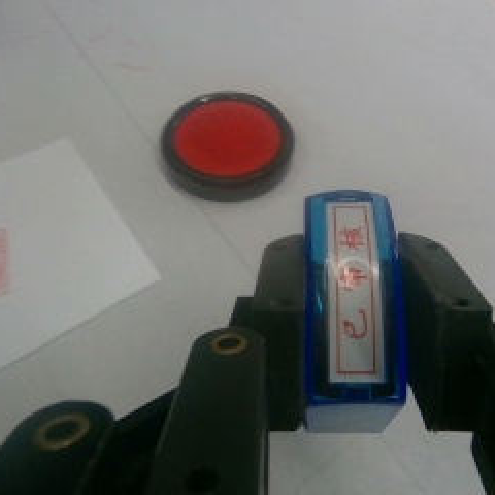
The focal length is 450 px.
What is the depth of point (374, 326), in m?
0.086
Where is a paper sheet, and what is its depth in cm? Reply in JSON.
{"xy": [9, 254], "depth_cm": 20.0}
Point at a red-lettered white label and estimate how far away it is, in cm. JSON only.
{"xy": [351, 246], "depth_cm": 9.1}
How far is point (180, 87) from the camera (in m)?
0.269
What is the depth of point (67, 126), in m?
0.244
